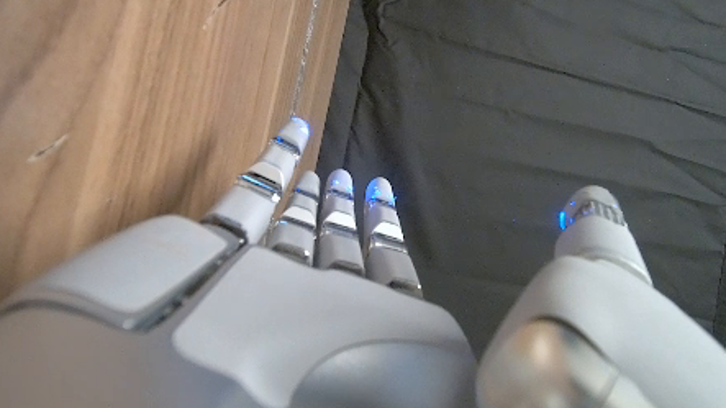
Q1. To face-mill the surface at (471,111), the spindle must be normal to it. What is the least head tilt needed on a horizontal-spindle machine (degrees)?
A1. 0

